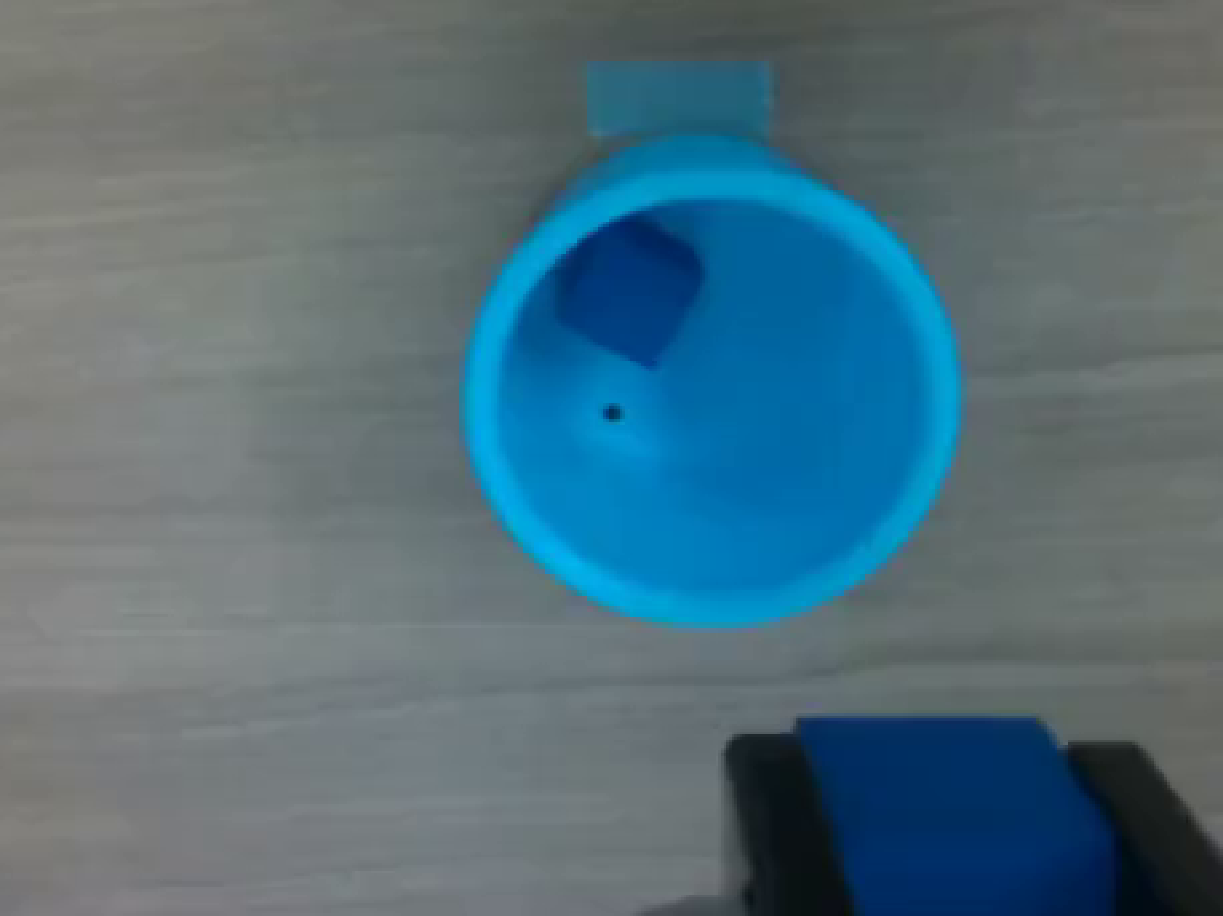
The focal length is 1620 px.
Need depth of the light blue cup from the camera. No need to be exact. 39 cm
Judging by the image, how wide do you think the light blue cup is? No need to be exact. 10 cm
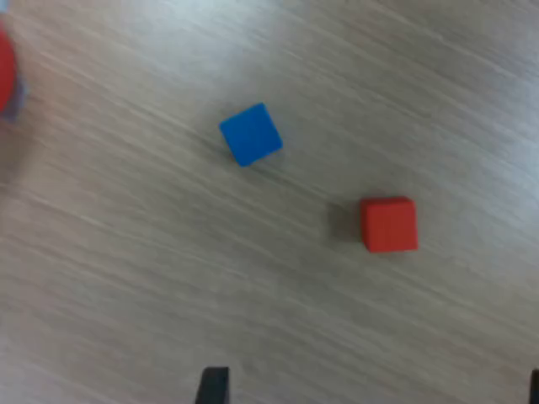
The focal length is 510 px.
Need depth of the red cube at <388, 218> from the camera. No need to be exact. 27 cm
